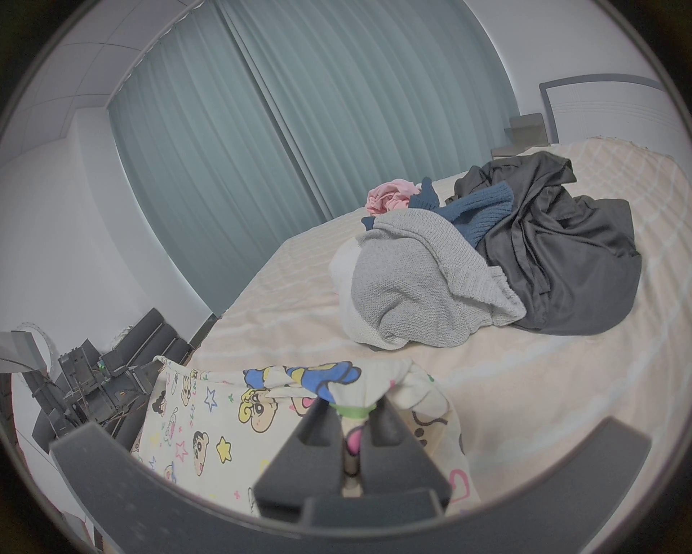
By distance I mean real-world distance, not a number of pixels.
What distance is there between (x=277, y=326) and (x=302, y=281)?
15.8 centimetres

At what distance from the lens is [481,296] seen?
15.3 centimetres

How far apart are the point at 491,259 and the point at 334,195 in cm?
118.2

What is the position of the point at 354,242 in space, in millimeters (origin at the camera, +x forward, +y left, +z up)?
(304, -14, 57)

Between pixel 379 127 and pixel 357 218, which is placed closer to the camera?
pixel 357 218

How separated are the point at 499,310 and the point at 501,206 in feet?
0.389

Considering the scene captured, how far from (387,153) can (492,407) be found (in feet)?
4.344

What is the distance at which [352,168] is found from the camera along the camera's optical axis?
1119 mm

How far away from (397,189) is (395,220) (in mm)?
146

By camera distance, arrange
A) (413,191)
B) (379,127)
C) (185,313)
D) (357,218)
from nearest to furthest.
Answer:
(413,191) < (357,218) < (379,127) < (185,313)

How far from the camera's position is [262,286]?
23.72 inches

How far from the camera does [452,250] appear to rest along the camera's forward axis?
182mm

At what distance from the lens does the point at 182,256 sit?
1449 mm

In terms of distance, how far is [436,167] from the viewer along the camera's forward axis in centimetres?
108.4

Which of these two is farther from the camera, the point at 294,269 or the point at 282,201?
the point at 282,201

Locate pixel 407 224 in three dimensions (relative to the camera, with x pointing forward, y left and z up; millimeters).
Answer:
(224, -78, 66)

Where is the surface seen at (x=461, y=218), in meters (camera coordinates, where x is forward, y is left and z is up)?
(0.203, -0.144, 0.073)

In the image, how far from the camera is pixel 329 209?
4.112ft

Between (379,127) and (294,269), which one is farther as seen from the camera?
(379,127)

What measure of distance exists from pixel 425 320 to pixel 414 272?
5.2 centimetres

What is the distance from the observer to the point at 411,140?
1004 mm

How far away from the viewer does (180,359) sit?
125.9 cm

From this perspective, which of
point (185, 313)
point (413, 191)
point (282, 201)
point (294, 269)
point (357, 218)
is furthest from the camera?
point (185, 313)
